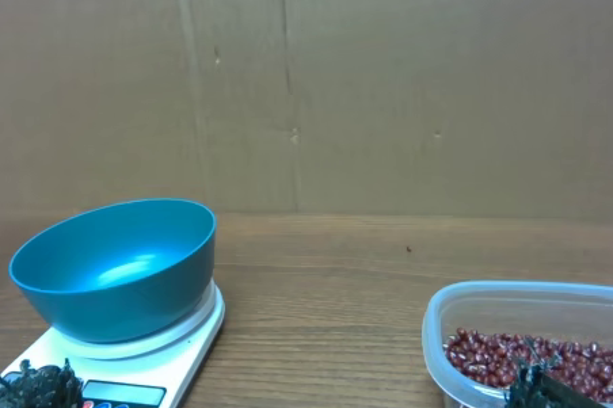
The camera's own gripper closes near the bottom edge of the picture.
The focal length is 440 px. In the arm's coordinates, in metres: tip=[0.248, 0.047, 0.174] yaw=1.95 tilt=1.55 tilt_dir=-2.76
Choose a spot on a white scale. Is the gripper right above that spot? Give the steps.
White scale: at (136, 373)
Going straight down, the gripper lands: below the picture
Offset right in the picture ≈ -0.136 m
Offset up in the picture ≈ 0.183 m
Picture right, in the arm's axes = (cos(yaw), sin(yaw)) = (cos(1.95), sin(1.95)) = (-0.370, 0.929)
Picture up, in the arm's axes = (-sin(yaw), cos(yaw)) = (-0.929, -0.370)
Move = offset right × picture right + offset up × picture up = -0.136 × (-0.370, 0.929) + 0.183 × (-0.929, -0.370) = (-0.120, -0.194) m
New position = tip + move = (0.248, 0.047) + (-0.120, -0.194) = (0.128, -0.147) m
Length of the move = √((-0.120)² + (-0.194)²) = 0.228 m
Lined up (within 0.02 m)? 0.228 ≥ 0.02, so no
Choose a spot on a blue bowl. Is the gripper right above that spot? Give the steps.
Blue bowl: at (113, 270)
Going straight down, the gripper lands: below the picture
Offset right in the picture ≈ -0.195 m
Offset up in the picture ≈ 0.303 m
Picture right, in the arm's axes = (cos(yaw), sin(yaw)) = (cos(1.95), sin(1.95)) = (-0.370, 0.929)
Picture up, in the arm's axes = (-sin(yaw), cos(yaw)) = (-0.929, -0.370)
Move = offset right × picture right + offset up × picture up = -0.195 × (-0.370, 0.929) + 0.303 × (-0.929, -0.370) = (-0.209, -0.293) m
New position = tip + move = (0.248, 0.047) + (-0.209, -0.293) = (0.039, -0.246) m
Length of the move = √((-0.209)² + (-0.293)²) = 0.360 m
Lined up (within 0.02 m)? 0.360 ≥ 0.02, so no
